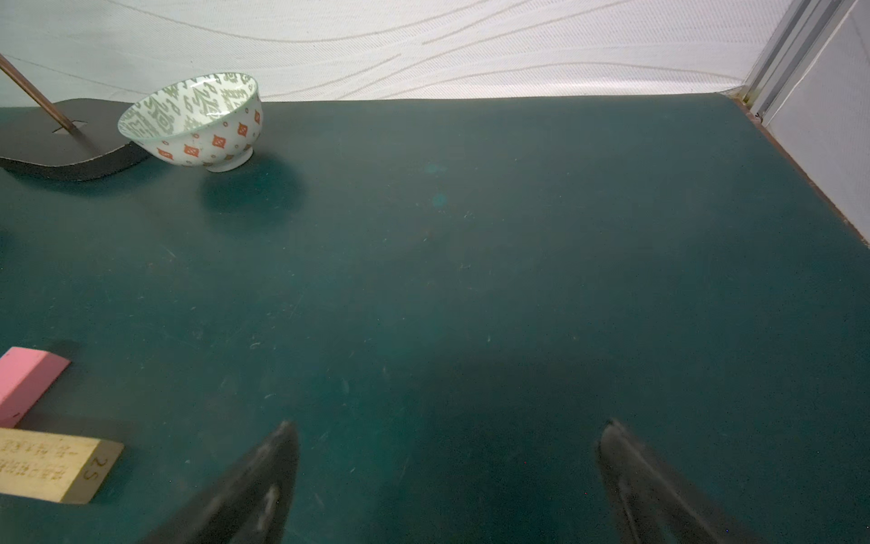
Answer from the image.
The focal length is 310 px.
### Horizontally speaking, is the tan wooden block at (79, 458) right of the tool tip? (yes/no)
no

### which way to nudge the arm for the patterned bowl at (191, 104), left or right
left

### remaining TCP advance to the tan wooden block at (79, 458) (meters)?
approx. 0.032 m

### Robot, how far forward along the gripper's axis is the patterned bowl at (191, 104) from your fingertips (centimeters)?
approx. 30.5 cm

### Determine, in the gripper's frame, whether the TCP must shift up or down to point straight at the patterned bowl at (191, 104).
up

